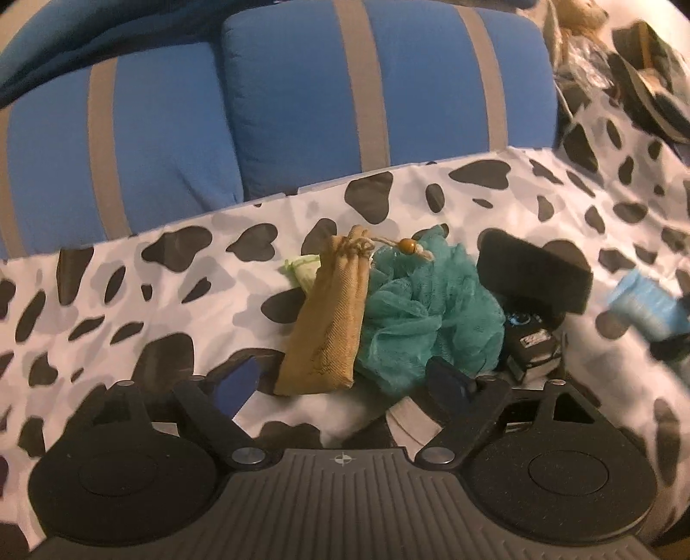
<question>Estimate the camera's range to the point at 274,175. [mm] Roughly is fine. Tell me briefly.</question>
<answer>About 427 millimeters.</answer>
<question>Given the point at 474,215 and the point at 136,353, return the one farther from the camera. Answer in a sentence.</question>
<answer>The point at 474,215 is farther.</answer>
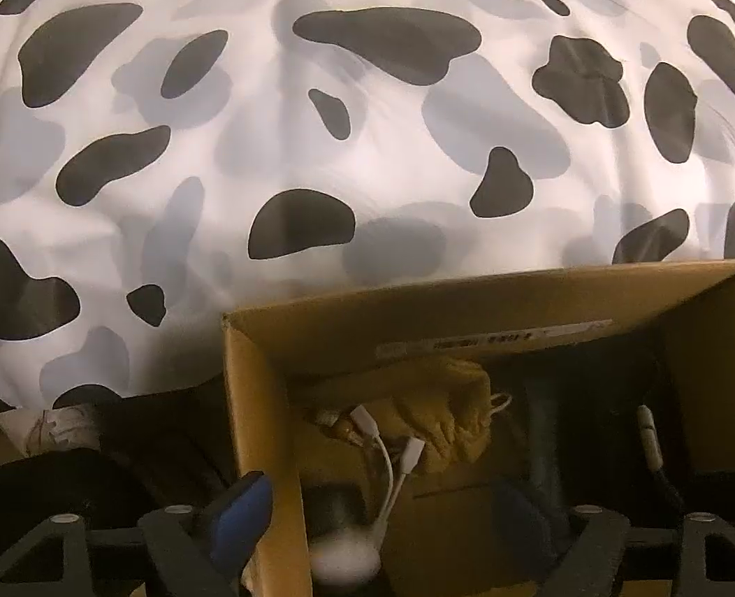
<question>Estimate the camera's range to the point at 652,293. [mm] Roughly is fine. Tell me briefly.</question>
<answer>About 240 millimeters.</answer>
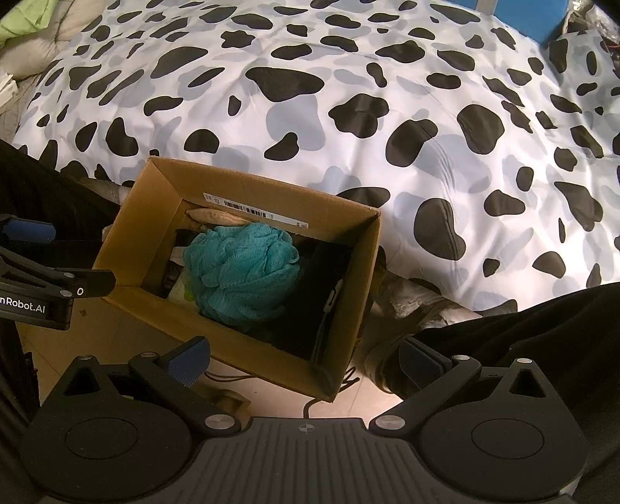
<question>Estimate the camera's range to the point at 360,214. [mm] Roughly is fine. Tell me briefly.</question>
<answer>About 257 millimeters.</answer>
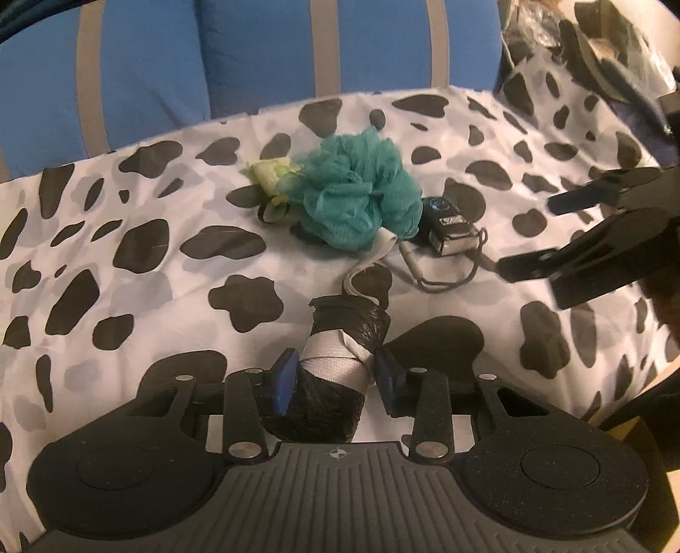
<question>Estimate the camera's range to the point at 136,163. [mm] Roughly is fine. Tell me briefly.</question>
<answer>About 378 millimeters.</answer>
